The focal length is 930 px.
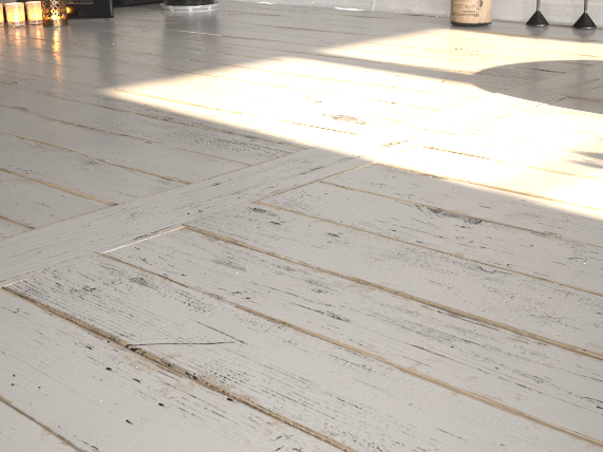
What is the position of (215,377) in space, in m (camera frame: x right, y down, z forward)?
(-0.09, 0.16, 0.99)

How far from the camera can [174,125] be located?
2.12 meters

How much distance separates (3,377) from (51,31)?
10.0 ft

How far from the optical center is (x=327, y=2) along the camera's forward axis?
4.49 m

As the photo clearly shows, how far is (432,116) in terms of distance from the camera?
2.14 metres

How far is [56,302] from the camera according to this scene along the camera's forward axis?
1.18 metres

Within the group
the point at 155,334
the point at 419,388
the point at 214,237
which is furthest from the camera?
the point at 214,237

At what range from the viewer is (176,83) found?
2.61 metres

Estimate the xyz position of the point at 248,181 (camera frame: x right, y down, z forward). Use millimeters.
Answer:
(-95, -81, 1674)

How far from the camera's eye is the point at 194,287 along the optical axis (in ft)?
4.01

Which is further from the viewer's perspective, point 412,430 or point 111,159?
point 111,159

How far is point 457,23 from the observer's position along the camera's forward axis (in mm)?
3656

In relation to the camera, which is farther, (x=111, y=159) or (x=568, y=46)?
(x=568, y=46)

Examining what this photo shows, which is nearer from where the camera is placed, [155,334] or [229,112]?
[155,334]

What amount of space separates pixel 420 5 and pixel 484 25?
0.55 metres

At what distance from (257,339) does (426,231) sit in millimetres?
431

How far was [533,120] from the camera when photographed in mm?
2091

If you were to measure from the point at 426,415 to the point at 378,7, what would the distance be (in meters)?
3.59

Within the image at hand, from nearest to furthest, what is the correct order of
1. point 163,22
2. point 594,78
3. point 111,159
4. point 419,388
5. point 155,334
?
point 419,388, point 155,334, point 111,159, point 594,78, point 163,22

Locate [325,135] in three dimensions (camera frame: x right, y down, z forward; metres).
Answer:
(0.05, -0.19, 2.00)

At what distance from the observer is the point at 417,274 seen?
125 centimetres

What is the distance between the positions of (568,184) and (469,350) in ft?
2.24

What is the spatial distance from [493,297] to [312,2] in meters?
3.59
